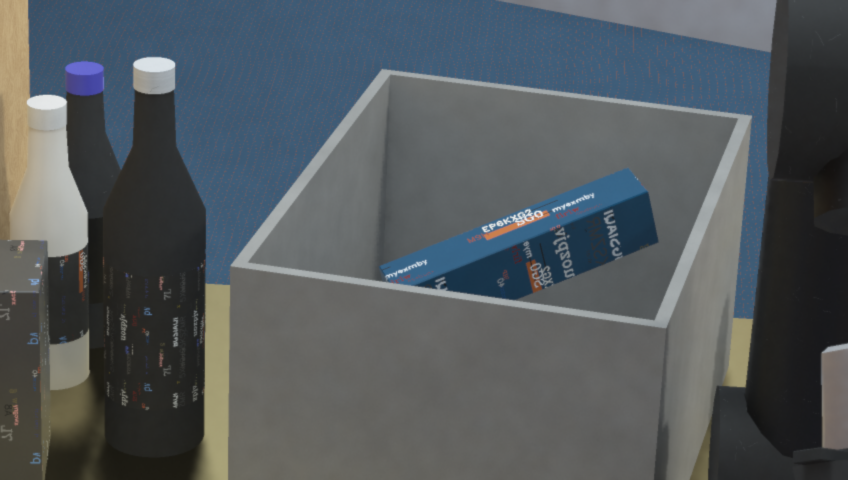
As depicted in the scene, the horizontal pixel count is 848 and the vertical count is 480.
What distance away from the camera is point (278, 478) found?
1.966m

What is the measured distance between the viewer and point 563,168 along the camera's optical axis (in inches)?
88.53

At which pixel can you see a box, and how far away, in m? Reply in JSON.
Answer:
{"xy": [537, 243], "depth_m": 2.049}

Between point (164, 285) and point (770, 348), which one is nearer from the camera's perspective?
point (770, 348)

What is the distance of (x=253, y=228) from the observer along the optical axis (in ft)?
15.352

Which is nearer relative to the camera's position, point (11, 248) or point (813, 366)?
point (813, 366)

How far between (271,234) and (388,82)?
32.0 centimetres

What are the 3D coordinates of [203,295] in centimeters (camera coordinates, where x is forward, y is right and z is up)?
(209.2, -16.4, -4.1)

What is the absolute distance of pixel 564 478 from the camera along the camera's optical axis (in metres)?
1.909

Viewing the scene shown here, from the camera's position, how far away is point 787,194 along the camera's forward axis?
1765 millimetres

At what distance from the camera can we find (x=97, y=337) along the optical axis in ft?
7.463

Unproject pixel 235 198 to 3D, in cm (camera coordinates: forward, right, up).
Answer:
(479.1, -32.1, 7.1)

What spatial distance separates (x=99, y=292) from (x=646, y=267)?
0.441 m

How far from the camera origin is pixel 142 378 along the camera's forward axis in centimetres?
208.8

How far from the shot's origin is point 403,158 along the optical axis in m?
2.280

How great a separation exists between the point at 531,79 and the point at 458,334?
3504 millimetres

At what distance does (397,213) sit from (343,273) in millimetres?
128
